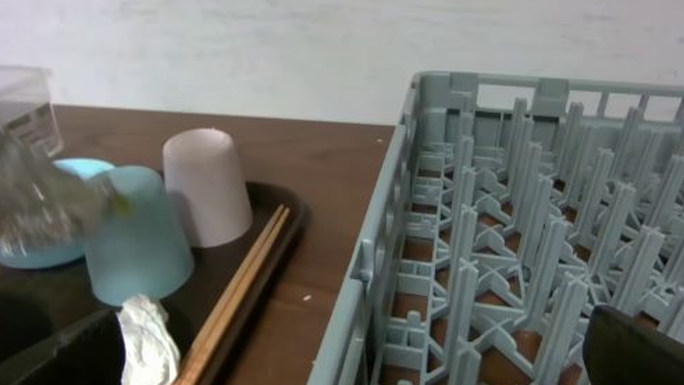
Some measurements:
Seen from the camera, the spot at pixel <57, 203> lies at a depth of 21.2 cm.
As for the spot at pixel <231, 150> and the spot at pixel <227, 303>, the farther away is the spot at pixel <231, 150>.
The spot at pixel <300, 210> sits deeper in the scene than the spot at pixel <417, 259>, by 7.2 cm.
The actual distance between the spot at pixel <231, 150> and the spot at pixel <300, 210> is close to 9.4 cm.
